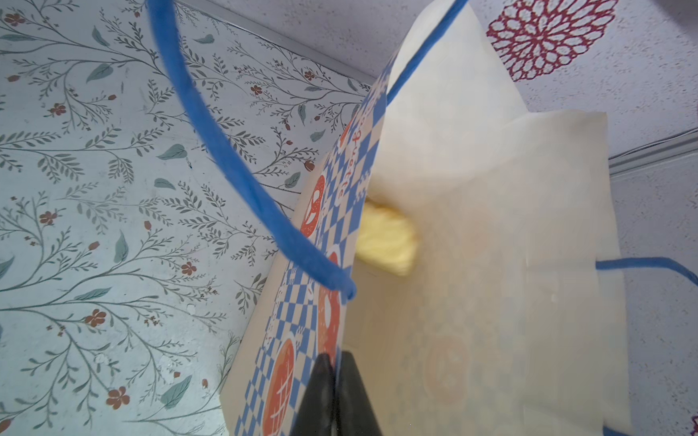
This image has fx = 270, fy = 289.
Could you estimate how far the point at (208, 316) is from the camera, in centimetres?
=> 29.8
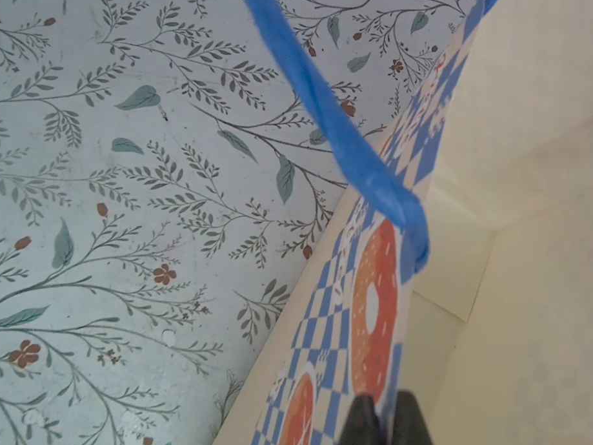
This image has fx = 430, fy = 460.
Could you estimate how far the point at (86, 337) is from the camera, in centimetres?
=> 34.4
